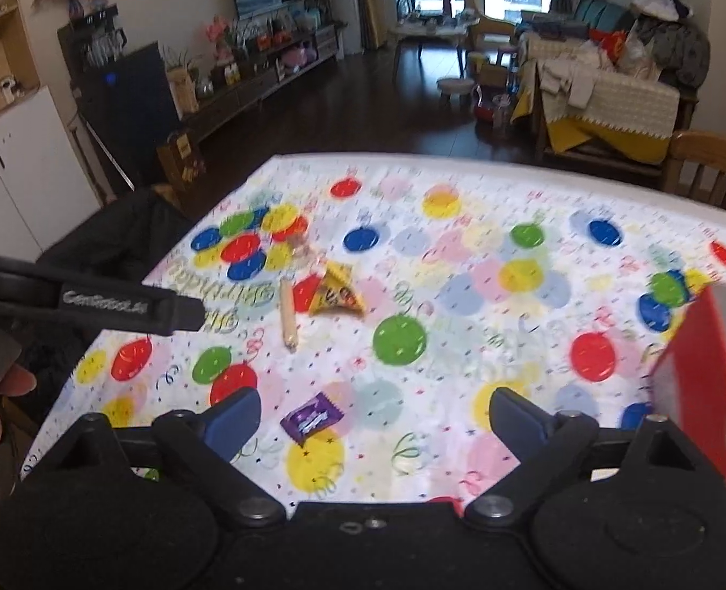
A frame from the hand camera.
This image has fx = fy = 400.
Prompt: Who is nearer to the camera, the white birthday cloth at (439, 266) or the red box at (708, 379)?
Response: The red box is the nearer one.

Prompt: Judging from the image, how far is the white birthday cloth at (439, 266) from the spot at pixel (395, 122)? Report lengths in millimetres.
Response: ~2344 millimetres

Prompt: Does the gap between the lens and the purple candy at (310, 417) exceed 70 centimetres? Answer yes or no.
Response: no

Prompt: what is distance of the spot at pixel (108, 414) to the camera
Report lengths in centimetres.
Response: Close to 30.8 centimetres.

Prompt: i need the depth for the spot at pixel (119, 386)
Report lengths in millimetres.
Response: Depth: 329 millimetres.

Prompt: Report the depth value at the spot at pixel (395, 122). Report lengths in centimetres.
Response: Estimated at 245.3 centimetres.

